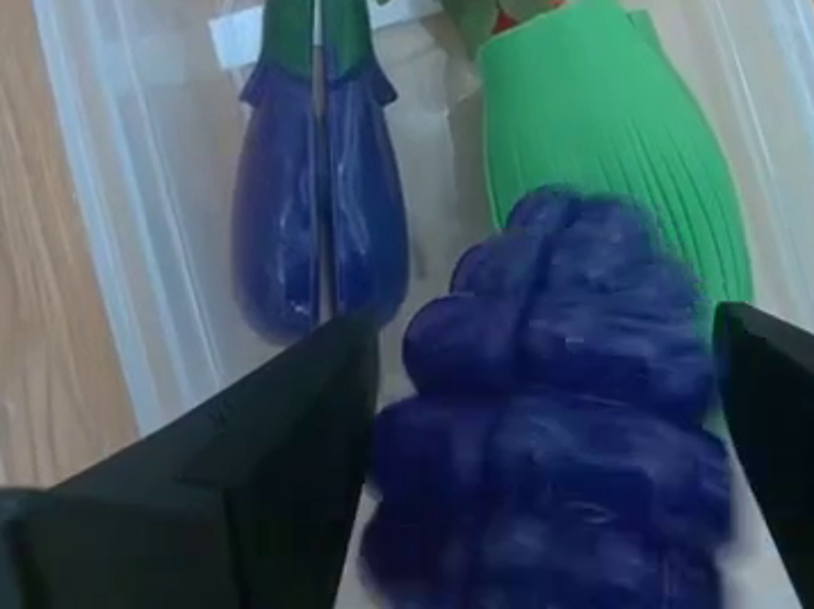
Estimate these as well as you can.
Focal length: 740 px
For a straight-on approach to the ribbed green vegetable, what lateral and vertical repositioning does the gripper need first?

0.4in to the right, 0.9in up

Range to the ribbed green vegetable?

5.1in

